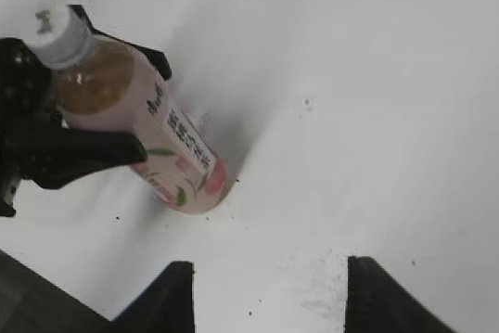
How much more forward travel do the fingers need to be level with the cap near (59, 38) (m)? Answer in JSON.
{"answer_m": 0.16}
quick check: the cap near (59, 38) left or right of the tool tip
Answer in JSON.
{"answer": "left"}
